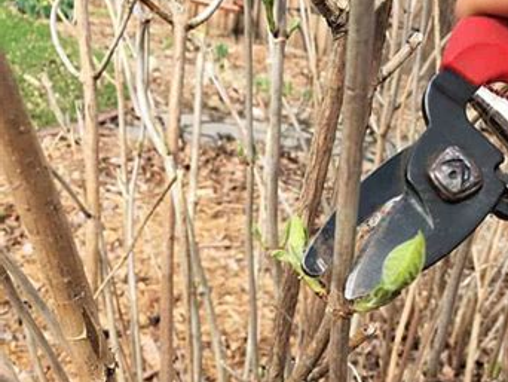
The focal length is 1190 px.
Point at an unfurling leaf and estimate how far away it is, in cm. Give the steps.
Pixel: (395, 274)
Opposite edges: (364, 311), (424, 237)
Span in the image = sqrt((424 - 364)^2 + (311 - 237)^2) = 95 px
Physical span: about 2.7 cm
Depth = focal length * physical span / span in the image = 1190 * 2.7 / 95 = 33.8 cm
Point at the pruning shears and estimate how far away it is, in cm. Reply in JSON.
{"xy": [473, 159], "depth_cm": 41.8}
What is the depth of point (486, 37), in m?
0.41
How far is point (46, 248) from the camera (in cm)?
39.4
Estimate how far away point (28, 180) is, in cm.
37.6
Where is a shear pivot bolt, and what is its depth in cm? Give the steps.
Pixel: (455, 174)
Opposite edges: (443, 150), (467, 195)
Span in the image = sqrt((467 - 443)^2 + (195 - 150)^2) = 51 px
Physical span: about 1.7 cm
Depth = focal length * physical span / span in the image = 1190 * 1.7 / 51 = 39.7 cm
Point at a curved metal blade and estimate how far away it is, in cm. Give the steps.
Pixel: (409, 228)
Opposite edges: (345, 286), (484, 199)
Span in the image = sqrt((484 - 345)^2 + (286 - 199)^2) = 164 px
Physical span: about 5.6 cm
Depth = focal length * physical span / span in the image = 1190 * 5.6 / 164 = 40.6 cm
